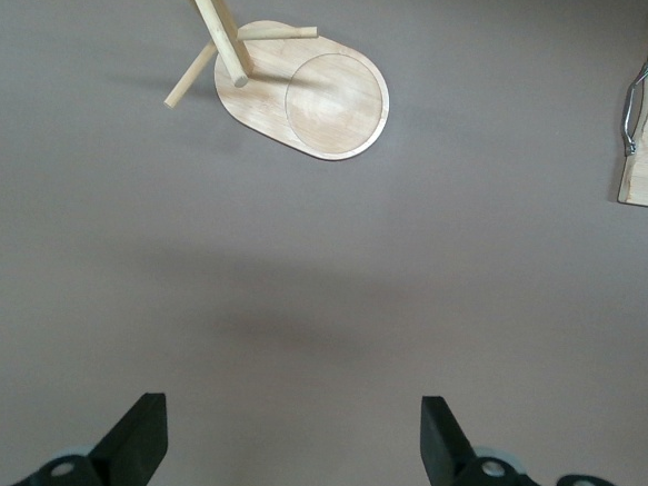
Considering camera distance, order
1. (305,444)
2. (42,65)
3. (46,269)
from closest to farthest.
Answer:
(42,65), (46,269), (305,444)

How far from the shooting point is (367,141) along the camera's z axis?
0.535 meters

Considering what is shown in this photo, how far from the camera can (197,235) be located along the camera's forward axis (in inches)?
21.63

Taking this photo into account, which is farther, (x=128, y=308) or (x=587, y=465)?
(x=587, y=465)

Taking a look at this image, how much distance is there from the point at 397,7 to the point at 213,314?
44.8 centimetres

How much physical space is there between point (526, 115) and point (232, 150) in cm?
37.4

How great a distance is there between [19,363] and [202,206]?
0.323 m

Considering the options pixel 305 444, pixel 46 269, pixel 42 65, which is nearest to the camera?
pixel 42 65

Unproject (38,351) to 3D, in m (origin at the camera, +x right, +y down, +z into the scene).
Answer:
(-0.377, 0.144, 0.562)

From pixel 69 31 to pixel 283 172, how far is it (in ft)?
1.000

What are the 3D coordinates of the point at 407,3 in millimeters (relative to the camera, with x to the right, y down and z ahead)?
(101, -291, 519)

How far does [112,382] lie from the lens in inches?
22.54

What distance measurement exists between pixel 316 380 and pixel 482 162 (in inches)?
14.22

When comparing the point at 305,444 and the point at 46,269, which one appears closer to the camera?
the point at 46,269

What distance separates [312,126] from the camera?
1.745ft

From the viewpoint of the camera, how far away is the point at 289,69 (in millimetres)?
521

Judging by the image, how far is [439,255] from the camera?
566 mm

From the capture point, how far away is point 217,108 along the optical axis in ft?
1.734

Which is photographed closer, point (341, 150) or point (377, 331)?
point (341, 150)

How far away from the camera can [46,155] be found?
52.7 centimetres

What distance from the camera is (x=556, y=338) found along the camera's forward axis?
58.9cm

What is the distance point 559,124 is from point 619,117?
0.079 metres

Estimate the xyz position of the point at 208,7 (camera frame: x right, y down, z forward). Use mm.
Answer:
(-75, -153, 276)
